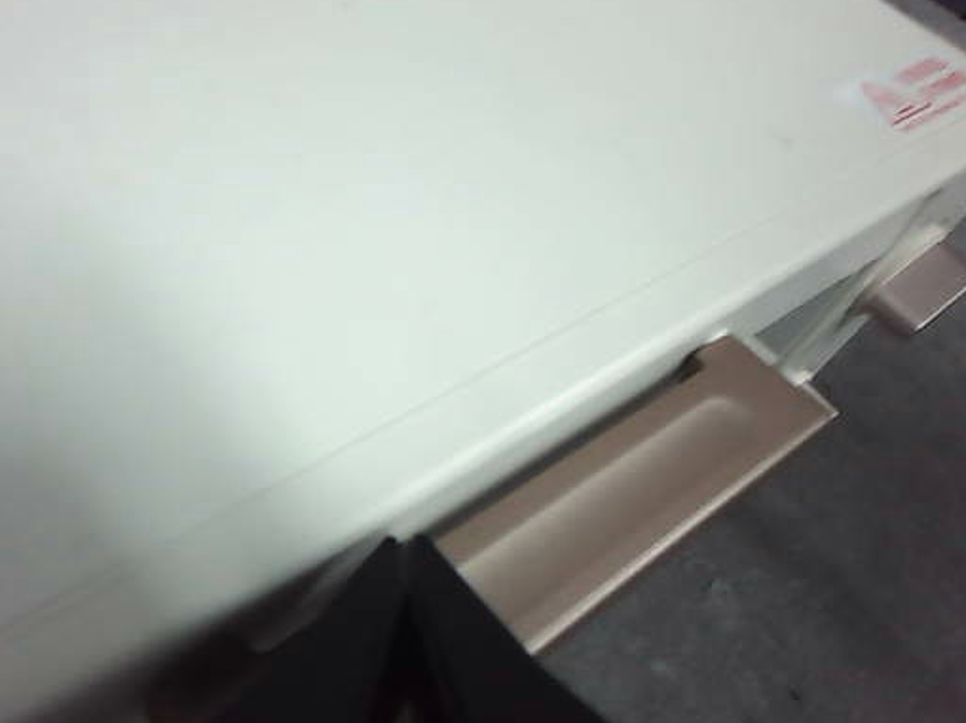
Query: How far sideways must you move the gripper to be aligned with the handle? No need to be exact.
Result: 42 mm right
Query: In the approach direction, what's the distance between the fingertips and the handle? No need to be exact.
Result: 31 mm
